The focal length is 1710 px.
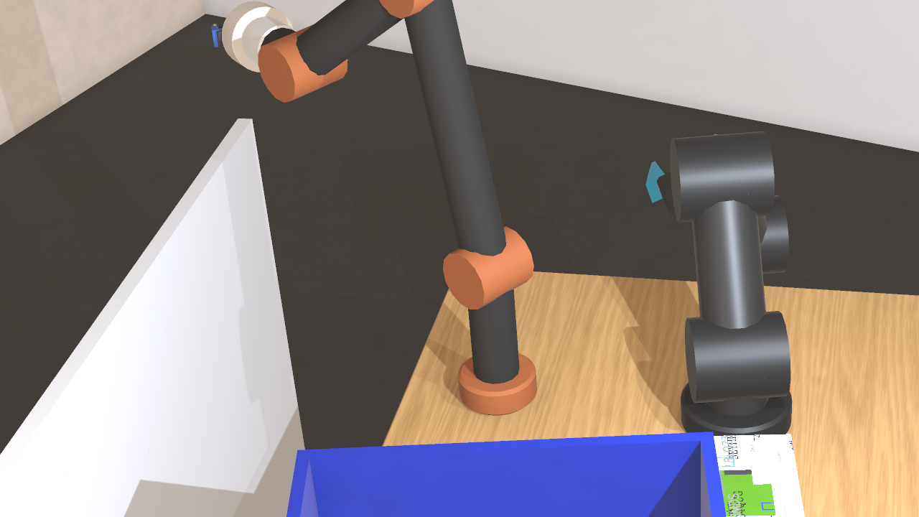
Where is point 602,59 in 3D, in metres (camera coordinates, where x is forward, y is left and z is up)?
(4.379, -0.364, 0.509)

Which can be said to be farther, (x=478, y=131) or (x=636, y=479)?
(x=478, y=131)

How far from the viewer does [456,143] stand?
74.39 inches

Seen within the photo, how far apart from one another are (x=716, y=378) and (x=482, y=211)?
0.321m

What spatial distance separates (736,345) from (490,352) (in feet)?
0.956

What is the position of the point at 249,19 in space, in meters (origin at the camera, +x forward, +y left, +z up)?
(2.094, 0.257, 0.292)

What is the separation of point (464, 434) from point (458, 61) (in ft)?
1.468

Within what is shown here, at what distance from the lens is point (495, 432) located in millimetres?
2012

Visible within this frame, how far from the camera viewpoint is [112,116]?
177.88 inches

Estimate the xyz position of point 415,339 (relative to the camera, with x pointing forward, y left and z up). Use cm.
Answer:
(354.6, 9.1, -16.9)

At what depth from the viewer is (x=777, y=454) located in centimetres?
185.1

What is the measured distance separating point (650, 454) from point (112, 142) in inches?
118.15

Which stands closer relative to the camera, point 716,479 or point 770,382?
point 716,479

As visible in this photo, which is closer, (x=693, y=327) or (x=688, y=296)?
(x=693, y=327)

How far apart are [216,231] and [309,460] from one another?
60.7cm

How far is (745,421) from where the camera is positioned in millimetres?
1938

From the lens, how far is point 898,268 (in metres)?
3.630

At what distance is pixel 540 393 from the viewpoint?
2069mm

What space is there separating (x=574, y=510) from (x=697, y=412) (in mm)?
334

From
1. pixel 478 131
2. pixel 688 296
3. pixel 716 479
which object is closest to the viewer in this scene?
pixel 716 479

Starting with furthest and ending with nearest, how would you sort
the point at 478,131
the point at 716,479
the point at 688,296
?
the point at 688,296, the point at 478,131, the point at 716,479

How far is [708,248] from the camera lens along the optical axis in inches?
75.85

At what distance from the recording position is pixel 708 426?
1.939m
